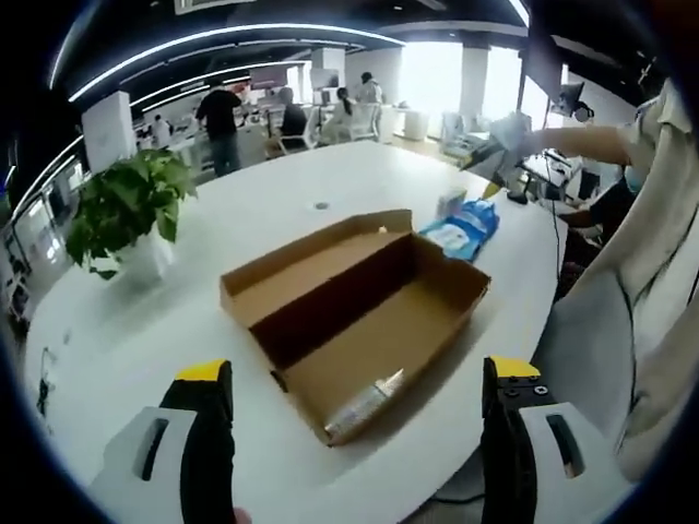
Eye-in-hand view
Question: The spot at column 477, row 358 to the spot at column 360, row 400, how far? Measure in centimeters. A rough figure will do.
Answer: 19

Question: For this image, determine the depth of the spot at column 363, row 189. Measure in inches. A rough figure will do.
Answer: 27

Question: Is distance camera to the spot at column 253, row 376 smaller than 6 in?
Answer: No

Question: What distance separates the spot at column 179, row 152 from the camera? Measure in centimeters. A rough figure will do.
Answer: 209

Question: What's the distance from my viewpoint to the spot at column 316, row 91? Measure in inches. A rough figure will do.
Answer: 116

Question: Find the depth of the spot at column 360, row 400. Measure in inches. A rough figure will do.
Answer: 9

